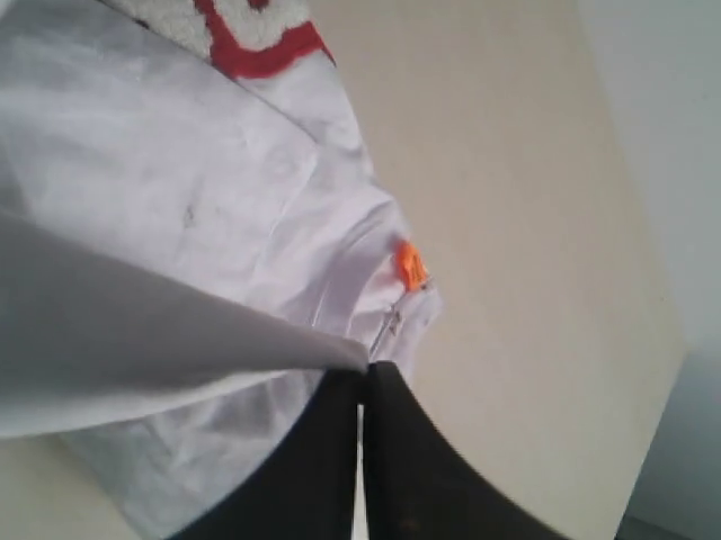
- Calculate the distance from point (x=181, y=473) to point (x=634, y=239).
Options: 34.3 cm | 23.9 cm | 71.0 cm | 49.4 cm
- 49.4 cm
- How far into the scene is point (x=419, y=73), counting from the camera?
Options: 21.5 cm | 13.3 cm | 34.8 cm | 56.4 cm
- 34.8 cm
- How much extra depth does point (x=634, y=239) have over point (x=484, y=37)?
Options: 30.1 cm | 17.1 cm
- 17.1 cm
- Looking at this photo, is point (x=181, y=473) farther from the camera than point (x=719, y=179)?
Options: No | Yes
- No
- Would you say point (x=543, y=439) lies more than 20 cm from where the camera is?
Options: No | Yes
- Yes
